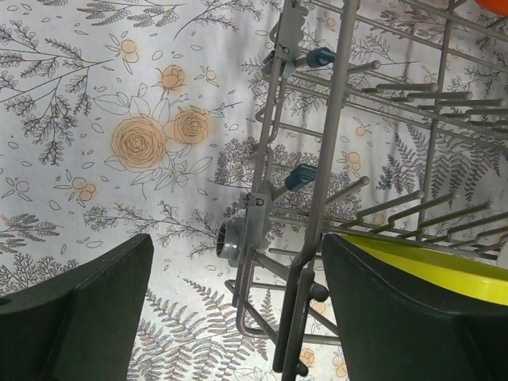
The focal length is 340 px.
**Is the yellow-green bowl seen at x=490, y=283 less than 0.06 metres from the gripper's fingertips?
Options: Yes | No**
No

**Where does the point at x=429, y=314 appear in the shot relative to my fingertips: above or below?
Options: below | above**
below

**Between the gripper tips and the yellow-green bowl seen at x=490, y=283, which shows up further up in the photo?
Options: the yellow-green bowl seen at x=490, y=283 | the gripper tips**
the gripper tips

